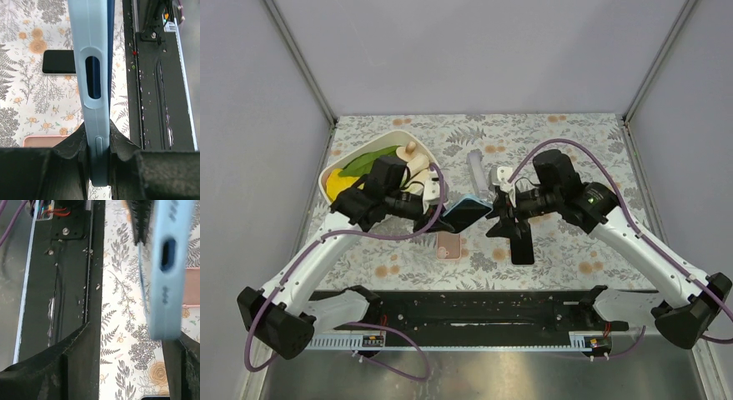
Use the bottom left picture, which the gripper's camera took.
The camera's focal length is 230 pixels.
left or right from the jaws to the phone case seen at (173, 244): right
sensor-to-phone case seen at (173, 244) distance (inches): 2.9
